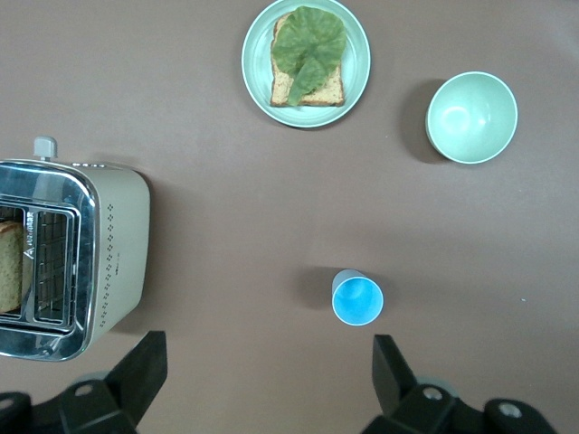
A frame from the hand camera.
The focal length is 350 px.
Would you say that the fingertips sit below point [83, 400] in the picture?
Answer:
No
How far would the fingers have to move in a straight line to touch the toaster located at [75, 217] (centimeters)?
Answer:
About 35.7 centimeters
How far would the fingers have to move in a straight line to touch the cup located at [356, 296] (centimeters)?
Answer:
About 44.8 centimeters
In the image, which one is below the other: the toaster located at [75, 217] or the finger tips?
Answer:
The finger tips
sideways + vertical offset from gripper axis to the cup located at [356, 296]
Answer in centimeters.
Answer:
Right: 11.8 centimeters and down: 10.2 centimeters
